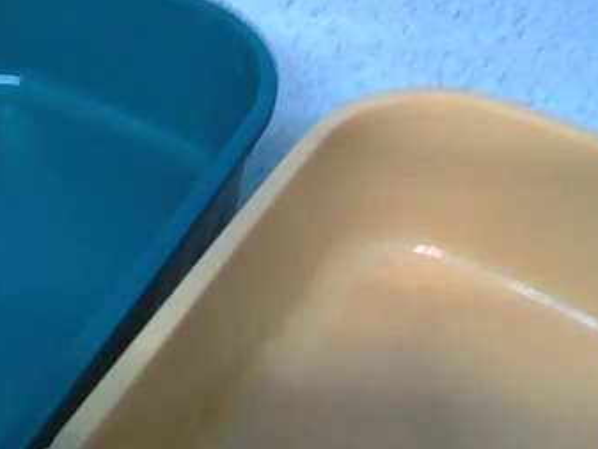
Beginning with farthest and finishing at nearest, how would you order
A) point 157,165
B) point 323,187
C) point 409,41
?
point 409,41 > point 157,165 > point 323,187

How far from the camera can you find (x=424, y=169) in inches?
8.83

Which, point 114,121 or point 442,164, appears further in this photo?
point 114,121

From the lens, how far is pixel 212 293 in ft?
0.53

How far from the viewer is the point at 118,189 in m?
0.25

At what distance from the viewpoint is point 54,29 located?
0.26 m

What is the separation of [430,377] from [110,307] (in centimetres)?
11.0

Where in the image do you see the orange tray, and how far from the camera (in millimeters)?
[478, 275], 241 millimeters

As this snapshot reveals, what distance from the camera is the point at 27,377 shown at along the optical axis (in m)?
0.20

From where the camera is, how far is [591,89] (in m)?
0.33

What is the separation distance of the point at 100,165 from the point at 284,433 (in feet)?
0.40

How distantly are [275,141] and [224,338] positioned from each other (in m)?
0.12

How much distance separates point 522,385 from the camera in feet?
0.72

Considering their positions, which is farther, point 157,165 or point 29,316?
point 157,165

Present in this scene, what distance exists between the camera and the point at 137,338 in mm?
146

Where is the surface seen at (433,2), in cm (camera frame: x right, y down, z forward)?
(7.1, -11.7, 36.4)

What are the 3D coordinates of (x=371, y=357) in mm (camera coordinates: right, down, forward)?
(22, 41, 221)

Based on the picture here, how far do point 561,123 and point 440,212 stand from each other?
4.8cm
